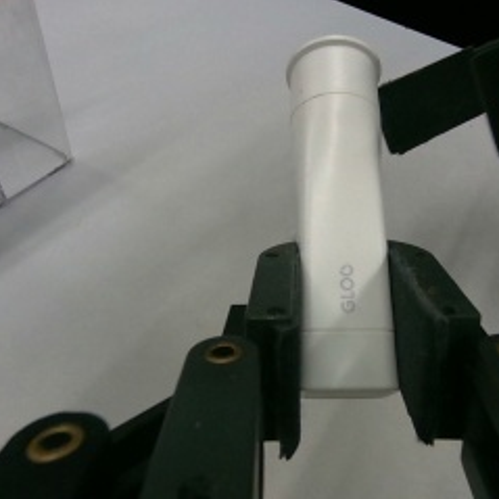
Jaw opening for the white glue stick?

0.7 inches

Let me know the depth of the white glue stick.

3.5 inches

